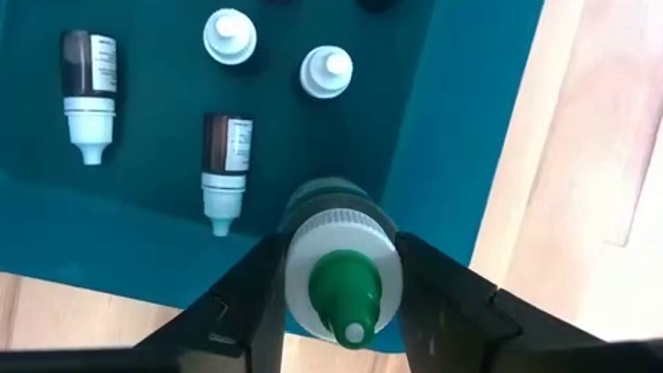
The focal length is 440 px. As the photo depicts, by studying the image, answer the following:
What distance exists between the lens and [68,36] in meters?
0.15

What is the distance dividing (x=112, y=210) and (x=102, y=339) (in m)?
0.06

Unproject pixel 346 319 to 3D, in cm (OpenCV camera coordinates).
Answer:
(0.3, 2.4, 8.0)

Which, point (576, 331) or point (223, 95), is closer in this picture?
point (576, 331)

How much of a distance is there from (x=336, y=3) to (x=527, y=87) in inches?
3.70

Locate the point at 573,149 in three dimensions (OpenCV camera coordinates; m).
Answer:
(0.112, -0.017, 0.212)

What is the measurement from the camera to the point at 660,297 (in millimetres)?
231

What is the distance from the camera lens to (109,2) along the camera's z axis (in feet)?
0.55

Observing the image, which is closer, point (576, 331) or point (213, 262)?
point (576, 331)

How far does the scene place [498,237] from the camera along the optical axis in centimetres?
21.1

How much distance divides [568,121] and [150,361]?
0.22 m

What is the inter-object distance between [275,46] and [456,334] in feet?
0.46

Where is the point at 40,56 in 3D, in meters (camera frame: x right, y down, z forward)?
(-0.114, -0.051, 0.164)

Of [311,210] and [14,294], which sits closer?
[311,210]

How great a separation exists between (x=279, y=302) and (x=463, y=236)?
77mm

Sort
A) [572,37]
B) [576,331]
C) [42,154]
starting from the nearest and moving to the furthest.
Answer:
[576,331], [42,154], [572,37]

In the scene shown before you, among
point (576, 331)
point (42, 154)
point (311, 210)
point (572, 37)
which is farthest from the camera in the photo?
point (572, 37)

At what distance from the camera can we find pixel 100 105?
0.511ft

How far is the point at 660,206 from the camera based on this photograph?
0.22 metres

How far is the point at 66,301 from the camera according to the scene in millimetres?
178

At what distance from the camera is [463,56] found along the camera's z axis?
176 mm

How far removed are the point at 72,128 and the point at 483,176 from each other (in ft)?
0.47

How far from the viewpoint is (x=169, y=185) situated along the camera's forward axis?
0.588ft
